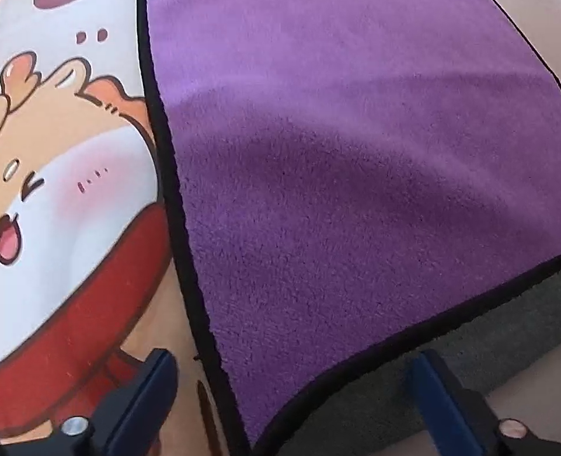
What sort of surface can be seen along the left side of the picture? It is a surface printed with a colourful cartoon animal.
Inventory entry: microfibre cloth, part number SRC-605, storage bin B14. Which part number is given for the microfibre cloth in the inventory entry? Part number SRC-605
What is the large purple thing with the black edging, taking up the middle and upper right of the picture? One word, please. Cloth
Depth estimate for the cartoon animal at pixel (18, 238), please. 0.130 meters
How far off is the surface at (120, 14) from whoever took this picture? 0.181 meters
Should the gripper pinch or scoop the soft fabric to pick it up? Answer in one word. Pinch
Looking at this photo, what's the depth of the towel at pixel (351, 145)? 0.155 meters
